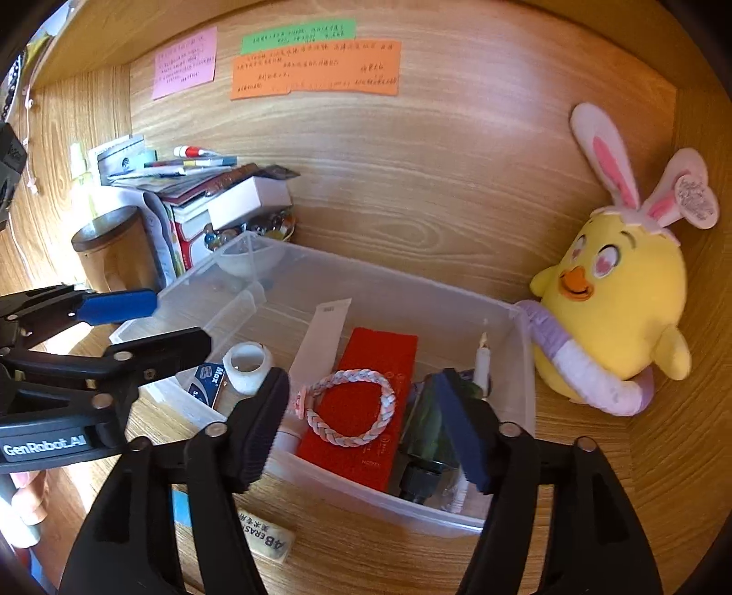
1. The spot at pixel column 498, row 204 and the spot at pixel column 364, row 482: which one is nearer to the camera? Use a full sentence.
Of the spot at pixel column 498, row 204 and the spot at pixel column 364, row 482, nearest the camera position is the spot at pixel column 364, row 482.
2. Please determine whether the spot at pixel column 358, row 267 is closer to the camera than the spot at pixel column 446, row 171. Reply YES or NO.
YES.
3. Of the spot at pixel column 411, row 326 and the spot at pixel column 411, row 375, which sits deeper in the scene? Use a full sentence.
From the camera's viewpoint, the farther of the spot at pixel column 411, row 326 and the spot at pixel column 411, row 375 is the spot at pixel column 411, row 326.
